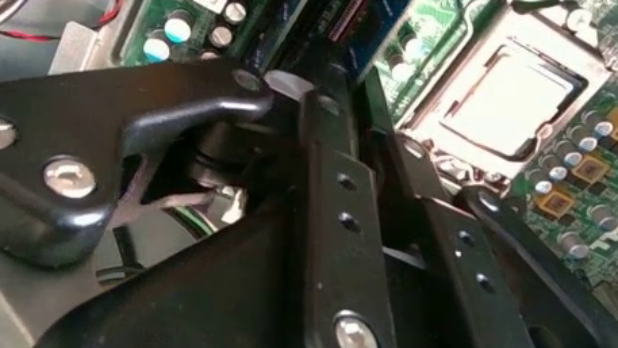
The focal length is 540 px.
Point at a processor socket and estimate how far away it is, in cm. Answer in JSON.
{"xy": [530, 73], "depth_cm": 17.4}
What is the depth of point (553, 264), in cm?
10.8
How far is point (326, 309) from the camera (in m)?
0.068
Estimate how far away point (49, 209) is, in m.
0.067
